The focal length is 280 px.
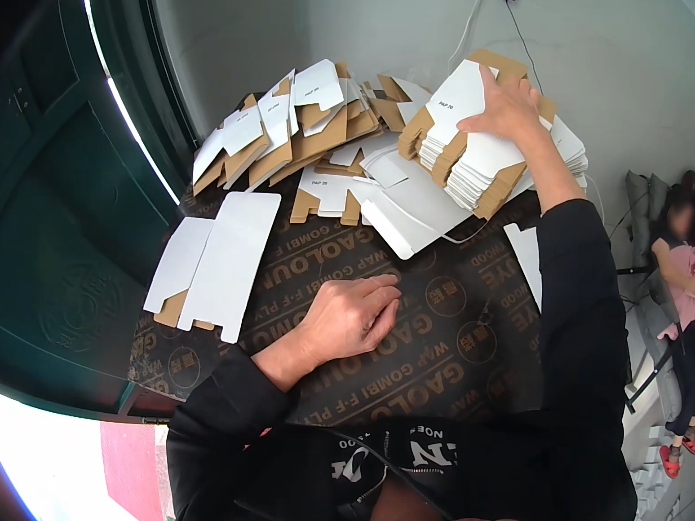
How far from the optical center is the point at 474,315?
0.367 meters

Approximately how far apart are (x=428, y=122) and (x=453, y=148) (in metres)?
0.069

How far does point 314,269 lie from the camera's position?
0.408 meters

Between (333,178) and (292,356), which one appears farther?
(333,178)

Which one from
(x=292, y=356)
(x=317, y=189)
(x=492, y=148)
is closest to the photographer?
(x=292, y=356)

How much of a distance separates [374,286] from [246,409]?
19.9cm

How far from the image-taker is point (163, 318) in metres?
0.357

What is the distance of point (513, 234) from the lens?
41.4cm

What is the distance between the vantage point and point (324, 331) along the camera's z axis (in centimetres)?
27.7

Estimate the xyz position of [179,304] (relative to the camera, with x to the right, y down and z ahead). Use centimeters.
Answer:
(-26.0, 6.4, 36.3)

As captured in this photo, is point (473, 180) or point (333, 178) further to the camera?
point (333, 178)

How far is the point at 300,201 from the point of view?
45.7 cm

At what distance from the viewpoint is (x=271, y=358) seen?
0.285m

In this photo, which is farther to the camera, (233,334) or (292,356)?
(233,334)

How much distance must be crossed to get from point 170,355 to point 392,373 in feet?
1.080

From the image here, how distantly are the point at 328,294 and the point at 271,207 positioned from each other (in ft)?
0.727

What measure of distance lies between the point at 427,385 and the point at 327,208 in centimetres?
30.7

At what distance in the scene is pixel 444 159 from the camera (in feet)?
1.229

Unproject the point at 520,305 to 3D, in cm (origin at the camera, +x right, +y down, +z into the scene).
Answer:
(27.0, 7.0, 36.9)

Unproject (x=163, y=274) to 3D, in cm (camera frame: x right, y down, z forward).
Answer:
(-30.6, 2.0, 38.4)

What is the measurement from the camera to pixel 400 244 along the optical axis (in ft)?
1.279

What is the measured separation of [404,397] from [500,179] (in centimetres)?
32.0

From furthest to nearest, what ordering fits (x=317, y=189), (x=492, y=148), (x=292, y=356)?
1. (x=317, y=189)
2. (x=492, y=148)
3. (x=292, y=356)
